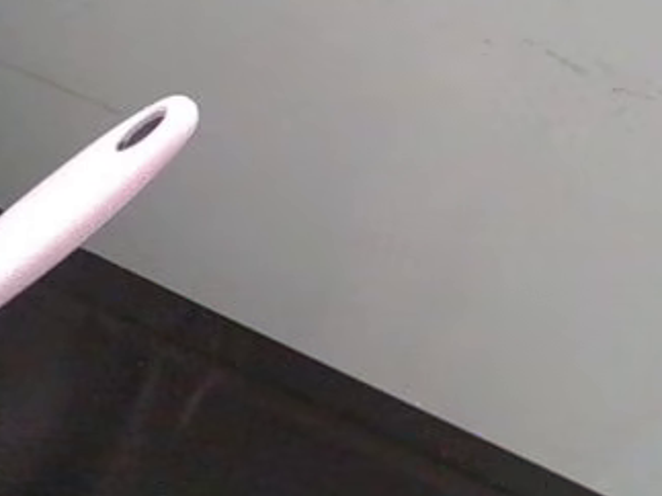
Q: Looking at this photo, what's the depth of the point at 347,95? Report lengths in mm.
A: About 663mm
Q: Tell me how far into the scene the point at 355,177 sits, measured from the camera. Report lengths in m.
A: About 0.691m
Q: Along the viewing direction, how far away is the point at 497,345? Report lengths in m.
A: About 0.738m
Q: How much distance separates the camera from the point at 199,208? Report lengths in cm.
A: About 72.3cm
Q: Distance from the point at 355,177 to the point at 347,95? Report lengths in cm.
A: About 7.1cm
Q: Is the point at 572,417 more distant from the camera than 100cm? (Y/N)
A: N
